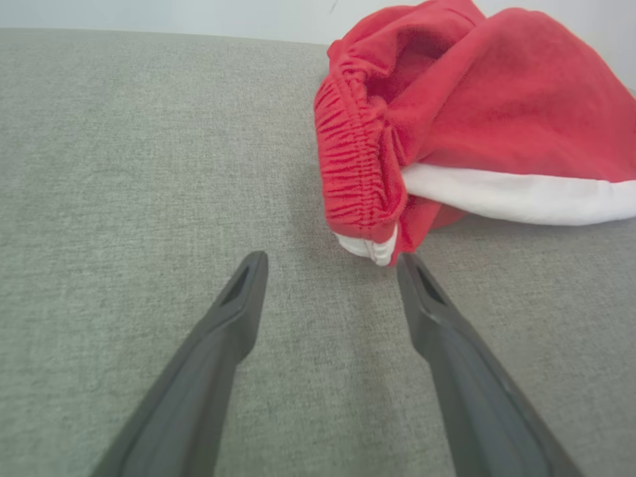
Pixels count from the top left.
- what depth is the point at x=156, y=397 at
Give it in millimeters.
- 60 mm.
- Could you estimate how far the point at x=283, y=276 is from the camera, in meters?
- 0.133 m.
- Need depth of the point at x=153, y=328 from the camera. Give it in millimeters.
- 112 mm.
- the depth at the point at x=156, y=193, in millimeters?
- 148 mm.
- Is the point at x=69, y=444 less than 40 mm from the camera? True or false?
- False.
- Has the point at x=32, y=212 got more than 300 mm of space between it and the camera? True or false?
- False.
